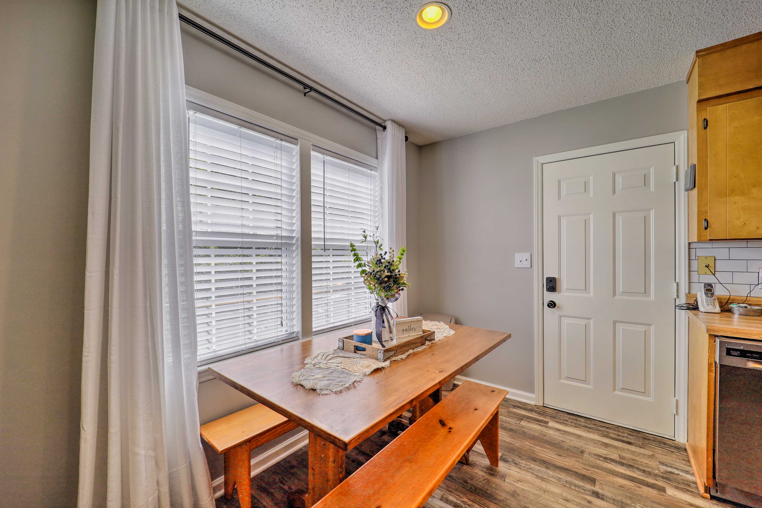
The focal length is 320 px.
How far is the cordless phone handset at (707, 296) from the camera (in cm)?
197.2
